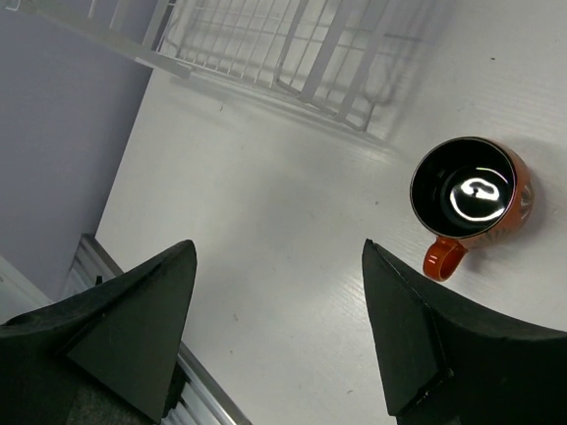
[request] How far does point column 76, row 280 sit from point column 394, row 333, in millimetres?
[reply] 771 millimetres
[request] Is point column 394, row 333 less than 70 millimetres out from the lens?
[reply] no
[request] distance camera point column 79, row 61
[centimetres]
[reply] 62.2 centimetres
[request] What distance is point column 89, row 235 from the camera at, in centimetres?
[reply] 74.4 centimetres
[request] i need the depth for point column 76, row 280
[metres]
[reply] 0.739 metres
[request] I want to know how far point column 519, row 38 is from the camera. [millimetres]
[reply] 306 millimetres
